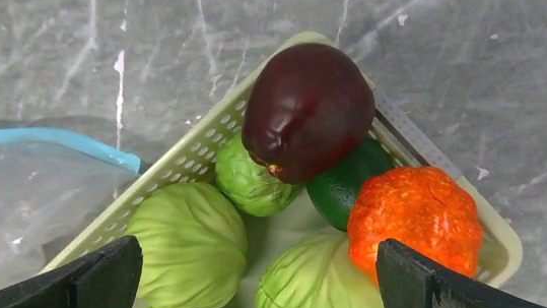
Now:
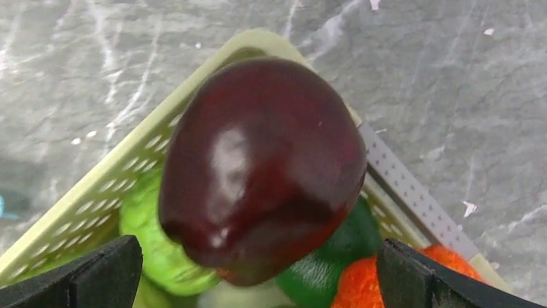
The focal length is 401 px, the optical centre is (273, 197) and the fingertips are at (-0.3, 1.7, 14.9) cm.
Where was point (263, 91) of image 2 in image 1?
[306, 59]
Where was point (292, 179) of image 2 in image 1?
[323, 109]
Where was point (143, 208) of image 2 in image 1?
[231, 148]
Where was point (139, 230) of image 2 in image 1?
[228, 161]
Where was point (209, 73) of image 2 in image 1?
[273, 56]
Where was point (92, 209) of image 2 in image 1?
[199, 153]
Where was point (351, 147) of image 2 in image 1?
[360, 90]
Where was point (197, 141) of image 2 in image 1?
[264, 90]
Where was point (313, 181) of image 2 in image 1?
[336, 110]
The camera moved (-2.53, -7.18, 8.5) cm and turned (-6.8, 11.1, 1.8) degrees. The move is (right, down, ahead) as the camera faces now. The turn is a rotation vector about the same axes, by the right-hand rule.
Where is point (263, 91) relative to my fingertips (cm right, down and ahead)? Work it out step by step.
Same point in image 1: (306, 59)
Lens distortion: small
Corrected for the turn = (306, 59) rotated by (6.8, -11.1, -1.8) degrees = (222, 3)
Disparity in y = 3 - 91 = -88 px
Pixels from centre = 3 - 197 = -194 px
Depth = (focal length * move down - pixels from centre * move ahead) / disparity = (401 * (-7.18) - (-194) * 8.5) / (-88) = (-2879.18 - (-1649)) / (-88) = -1230.18 / (-88) = 14.0 cm
Right of the camera = (x - centre x) * depth / focal length = (263 - 273) * 14.0 / 401 = -0.3 cm
Down from the camera = (y - centre y) * depth / focal length = (91 - 197) * 14.0 / 401 = -3.7 cm
Offset = (right, down, depth) - fingertips = (-0.3, -3.7, 14.0) - (-0.3, 1.7, 14.9) = (0.0, -5.4, -0.9) cm
Would closing now pinch that exact spot? no
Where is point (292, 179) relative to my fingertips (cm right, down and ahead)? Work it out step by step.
Same point in image 1: (323, 109)
Lens distortion: small
Corrected for the turn = (323, 109) rotated by (6.8, -11.1, -1.8) degrees = (242, 58)
Disparity in y = 58 - 179 = -121 px
Pixels from centre = 58 - 197 = -139 px
Depth = (focal length * move down - pixels from centre * move ahead) / disparity = (401 * (-7.18) - (-139) * 8.5) / (-121) = (-2879.18 - (-1181.5)) / (-121) = -1697.68 / (-121) = 14.0 cm
Right of the camera = (x - centre x) * depth / focal length = (292 - 273) * 14.0 / 401 = 0.7 cm
Down from the camera = (y - centre y) * depth / focal length = (179 - 197) * 14.0 / 401 = -0.6 cm
Offset = (right, down, depth) - fingertips = (0.7, -0.6, 14.0) - (-0.3, 1.7, 14.9) = (1.0, -2.3, -0.9) cm
Would closing now pinch that exact spot? no
